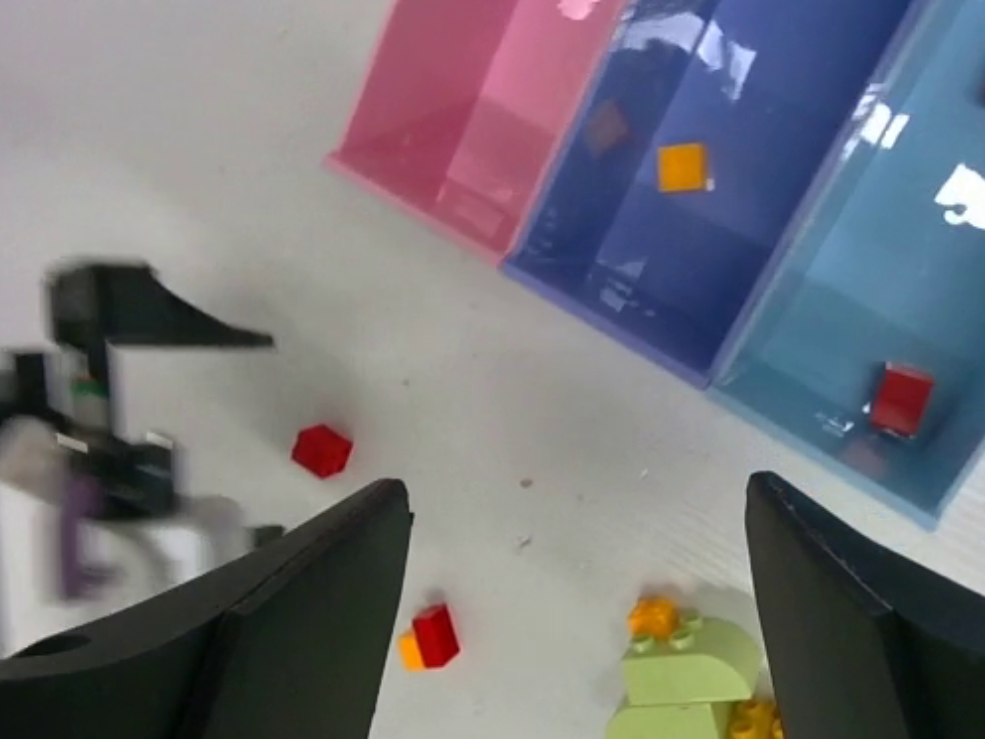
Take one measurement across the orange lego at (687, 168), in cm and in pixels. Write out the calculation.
Actual size ≈ 1.9 cm
Opposite edges: (656, 168), (707, 168)
Size in the image = 707 − 656 = 51 px
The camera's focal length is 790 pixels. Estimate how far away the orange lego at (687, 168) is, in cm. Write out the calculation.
Distance from the camera = focal length × actual size ÷ size in the image = 790 × 1.9 ÷ 51 = 29.4 cm
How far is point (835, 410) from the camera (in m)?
0.280
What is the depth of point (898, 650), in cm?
7.3
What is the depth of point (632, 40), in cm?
23.5
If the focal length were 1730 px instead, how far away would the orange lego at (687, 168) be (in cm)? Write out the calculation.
Distance from the camera = focal length × actual size ÷ size in the image = 1730 × 1.9 ÷ 51 = 64.5 cm
